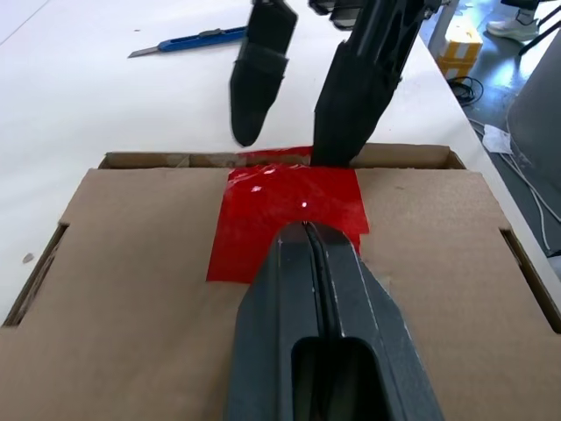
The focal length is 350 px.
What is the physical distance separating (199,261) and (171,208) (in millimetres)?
25

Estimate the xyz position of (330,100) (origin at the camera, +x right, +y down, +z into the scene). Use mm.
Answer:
(20, -43, 133)

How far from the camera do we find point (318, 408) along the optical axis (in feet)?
0.198

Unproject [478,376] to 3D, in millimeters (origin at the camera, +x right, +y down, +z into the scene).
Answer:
(47, 40, 81)

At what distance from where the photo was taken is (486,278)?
0.320 ft

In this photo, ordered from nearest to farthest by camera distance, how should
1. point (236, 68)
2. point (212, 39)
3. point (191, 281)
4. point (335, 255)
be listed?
point (335, 255) → point (191, 281) → point (236, 68) → point (212, 39)

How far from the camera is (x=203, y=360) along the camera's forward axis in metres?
0.083

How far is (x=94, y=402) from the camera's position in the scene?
7.9cm

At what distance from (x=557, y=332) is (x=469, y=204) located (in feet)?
0.143

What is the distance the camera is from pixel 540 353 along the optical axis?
84 millimetres

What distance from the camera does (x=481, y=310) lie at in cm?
9.2

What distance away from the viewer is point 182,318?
0.303 ft

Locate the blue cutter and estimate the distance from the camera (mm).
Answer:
(188, 41), 327 mm

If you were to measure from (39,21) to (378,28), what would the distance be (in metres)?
0.424

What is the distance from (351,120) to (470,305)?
76mm

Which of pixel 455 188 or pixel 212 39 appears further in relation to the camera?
pixel 212 39

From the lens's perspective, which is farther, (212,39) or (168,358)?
(212,39)

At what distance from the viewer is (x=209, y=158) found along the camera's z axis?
0.457 ft
